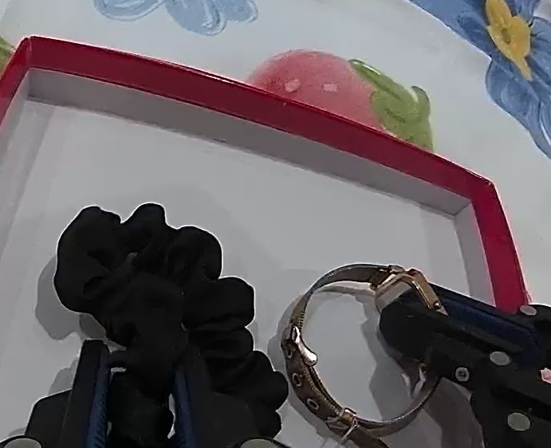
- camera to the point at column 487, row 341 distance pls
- About 14.5 cm.
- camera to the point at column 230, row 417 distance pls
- About 8.8 cm.
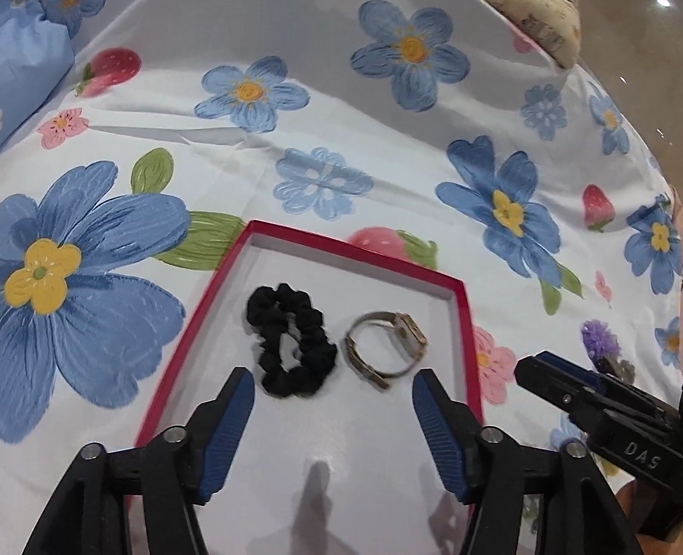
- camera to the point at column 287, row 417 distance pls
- About 18.6 cm.
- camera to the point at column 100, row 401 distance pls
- About 13.9 cm.
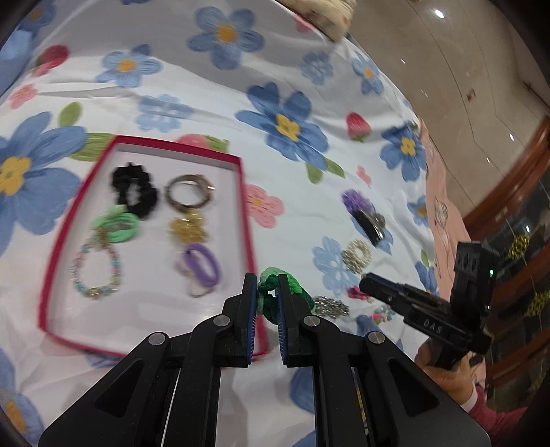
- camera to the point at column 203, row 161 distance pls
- About 31.8 cm.
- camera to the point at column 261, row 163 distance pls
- About 37.9 cm.
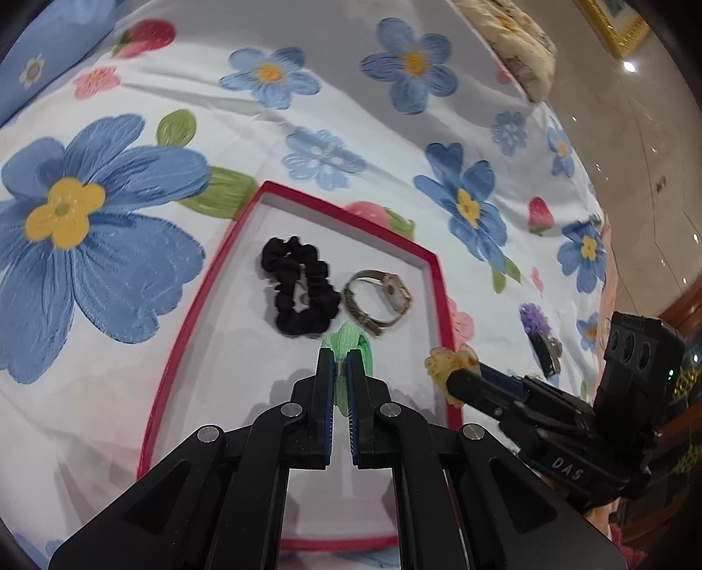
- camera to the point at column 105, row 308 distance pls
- About 12.7 cm.
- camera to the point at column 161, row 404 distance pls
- About 11.4 cm.
